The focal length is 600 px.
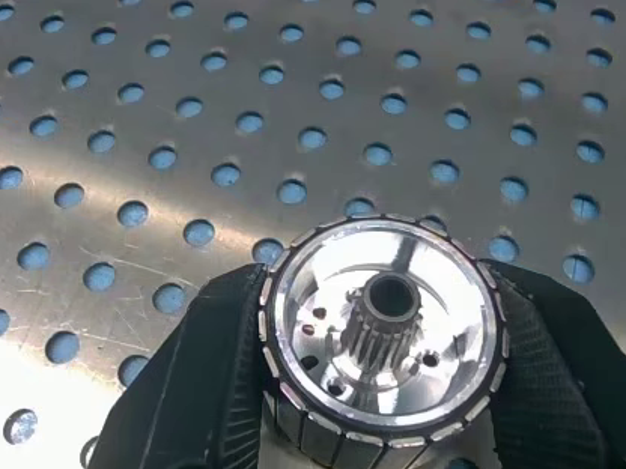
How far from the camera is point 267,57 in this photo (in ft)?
0.496

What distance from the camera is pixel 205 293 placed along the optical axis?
88mm

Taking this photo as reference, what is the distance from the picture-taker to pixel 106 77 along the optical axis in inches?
5.81

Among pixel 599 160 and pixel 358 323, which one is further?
pixel 599 160

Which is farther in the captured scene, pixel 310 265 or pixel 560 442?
pixel 310 265

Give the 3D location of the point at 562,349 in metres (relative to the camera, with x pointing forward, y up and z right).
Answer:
(0.072, -0.014, 0.030)

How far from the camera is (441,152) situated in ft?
0.457

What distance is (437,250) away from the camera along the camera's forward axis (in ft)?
0.307

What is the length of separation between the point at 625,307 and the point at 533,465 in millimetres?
60

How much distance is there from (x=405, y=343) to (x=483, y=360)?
0.011 meters

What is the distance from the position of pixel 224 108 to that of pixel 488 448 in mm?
94

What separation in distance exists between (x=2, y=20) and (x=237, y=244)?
0.316ft

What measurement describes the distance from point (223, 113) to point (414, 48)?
2.11 inches

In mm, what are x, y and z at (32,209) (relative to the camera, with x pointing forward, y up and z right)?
(129, 5, -62)

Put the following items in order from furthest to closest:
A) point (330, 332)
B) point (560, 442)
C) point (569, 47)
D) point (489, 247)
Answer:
point (569, 47) > point (489, 247) > point (330, 332) > point (560, 442)

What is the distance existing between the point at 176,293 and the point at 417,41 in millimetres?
91

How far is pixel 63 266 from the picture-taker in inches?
4.82

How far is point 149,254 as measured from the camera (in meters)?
0.124

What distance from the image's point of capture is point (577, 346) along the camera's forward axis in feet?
0.237

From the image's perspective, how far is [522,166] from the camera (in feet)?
0.453

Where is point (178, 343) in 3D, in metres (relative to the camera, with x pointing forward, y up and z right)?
(0.075, -0.014, -0.017)

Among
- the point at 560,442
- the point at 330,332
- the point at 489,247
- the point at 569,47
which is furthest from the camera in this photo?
the point at 569,47

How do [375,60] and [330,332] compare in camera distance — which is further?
[375,60]
